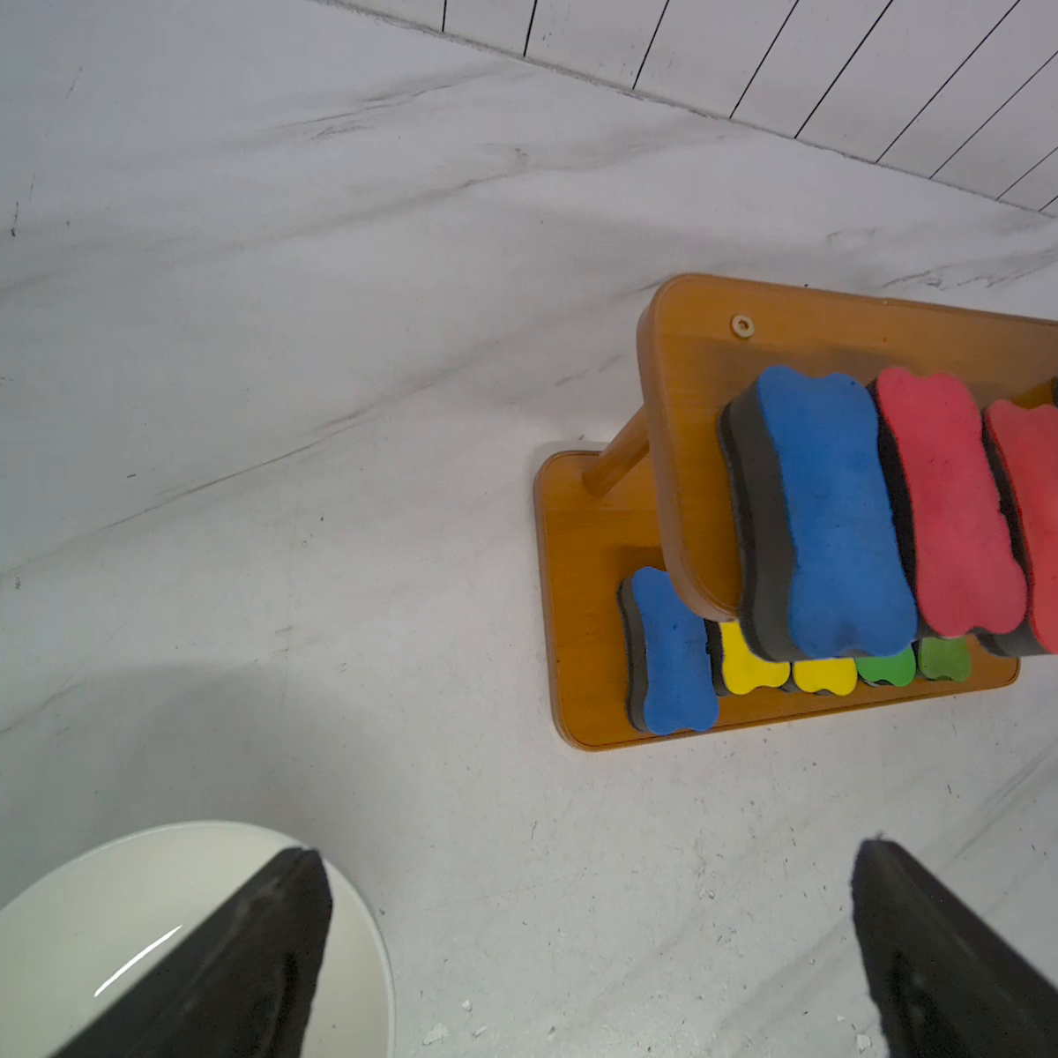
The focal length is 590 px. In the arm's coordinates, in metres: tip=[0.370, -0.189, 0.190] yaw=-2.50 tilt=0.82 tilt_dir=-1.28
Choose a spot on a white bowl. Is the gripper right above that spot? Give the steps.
White bowl: at (154, 926)
Spot straight below the gripper: (432, 776)
Gap right in the picture ≈ -0.096 m
Gap up in the picture ≈ -0.045 m
Picture right, in the arm's axes = (cos(yaw), sin(yaw)) = (cos(-2.50), sin(-2.50)) = (-0.801, -0.598)
Picture up, in the arm's axes = (-sin(yaw), cos(yaw)) = (0.598, -0.801)
Move = gap right × picture right + gap up × picture up = -0.096 × (-0.801, -0.598) + (-0.045) × (0.598, -0.801) = (0.050, 0.093) m
Goal = tip + move = (0.370, -0.189) + (0.050, 0.093) = (0.420, -0.096) m
Distance to move = √(0.050² + 0.093²) = 0.106 m
Lined up (within 0.02 m)? 0.106 ≥ 0.02, so no
